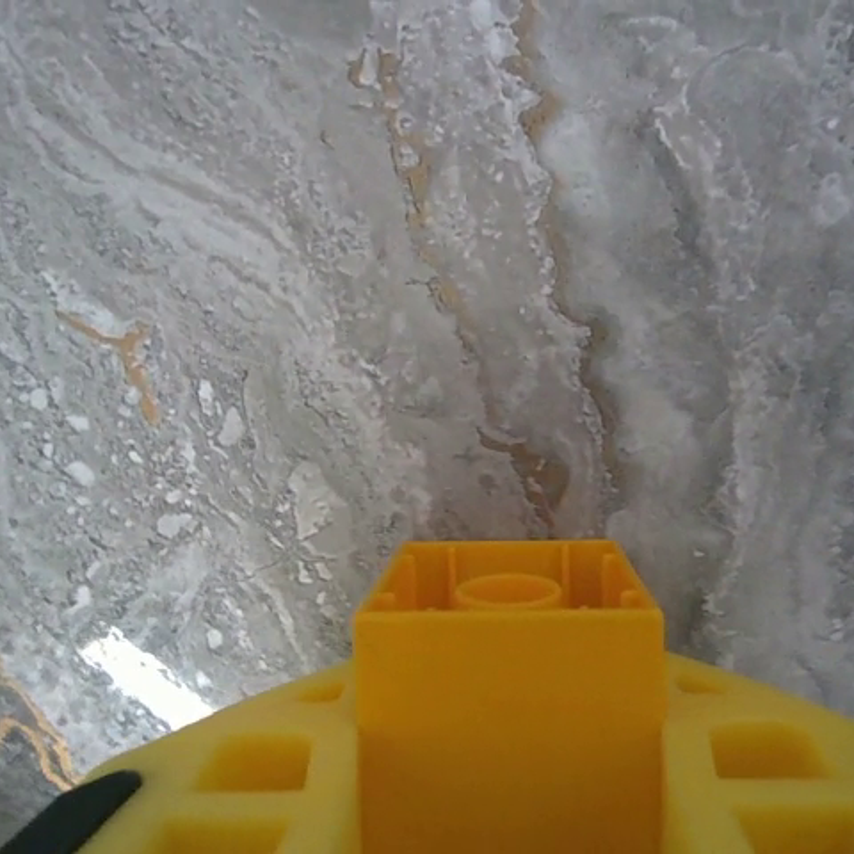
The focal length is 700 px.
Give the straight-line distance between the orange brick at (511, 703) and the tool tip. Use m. 0.027
